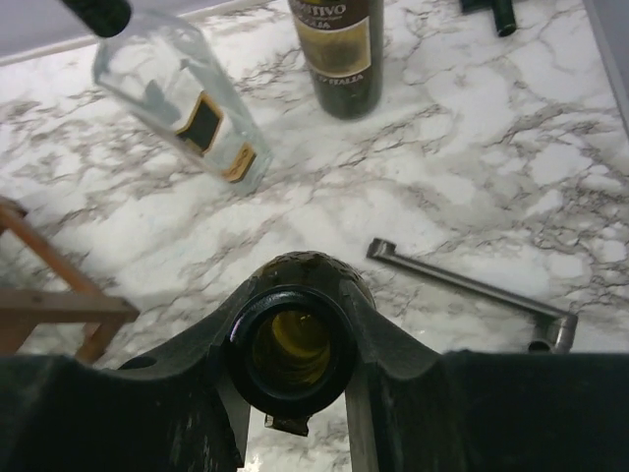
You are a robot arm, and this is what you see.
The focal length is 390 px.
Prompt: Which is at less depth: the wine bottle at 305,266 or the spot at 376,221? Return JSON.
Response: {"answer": "wine bottle at 305,266"}

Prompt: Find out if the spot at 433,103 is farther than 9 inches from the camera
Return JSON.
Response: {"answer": true}

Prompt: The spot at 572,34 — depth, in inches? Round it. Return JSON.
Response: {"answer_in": 16}

